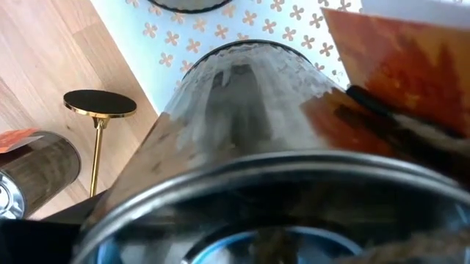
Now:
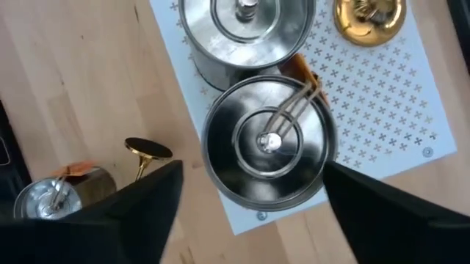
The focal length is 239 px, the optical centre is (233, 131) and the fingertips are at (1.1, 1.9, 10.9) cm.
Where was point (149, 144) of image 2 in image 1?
[101, 95]
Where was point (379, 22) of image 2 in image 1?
out of view
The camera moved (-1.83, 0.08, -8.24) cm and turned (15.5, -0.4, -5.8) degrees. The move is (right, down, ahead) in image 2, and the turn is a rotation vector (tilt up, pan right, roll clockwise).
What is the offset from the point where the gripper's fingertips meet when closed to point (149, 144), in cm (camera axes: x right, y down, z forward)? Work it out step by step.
Same point in image 1: (101, 95)
Lens distortion: small
Without the rotation = (101, 95) rotated by (-15.5, 0.4, 5.8) degrees = (106, 147)
Disparity in x = 106 − 149 = -43 px
Pixels from centre = 106 − 233 = -127 px
Depth = (focal length × move right − pixels from centre × move ahead) / disparity = (239 × (-1.83) − (-127) × (-8.24)) / (-43) = (-437.37 − 1046.48) / (-43) = -1483.85 / (-43) = 34.5 cm
Right of the camera = (x − centre x) × depth / focal length = (149 − 233) × 34.5 / 239 = -12.1 cm
Down from the camera = (y − centre y) × depth / focal length = (144 − 131) × 34.5 / 239 = 1.9 cm
From the fingertips = (right, down, depth) − fingertips = (-12.1, 1.9, 34.5) − (1.1, 1.9, 10.9) = (-13.2, 0.0, 23.6) cm
Between the fingers? no
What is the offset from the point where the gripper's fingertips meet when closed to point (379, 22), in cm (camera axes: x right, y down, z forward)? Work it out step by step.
Same point in image 1: out of view, so can't triangulate
Depth by eye ≈ 21.5 cm
Right of the camera ≈ 13.3 cm
Down from the camera ≈ -9.9 cm
From the fingertips = (right, down, depth) − fingertips = (13.3, -9.9, 21.5) − (1.1, 1.9, 10.9) = (12.2, -11.8, 10.6) cm
Between the fingers? no
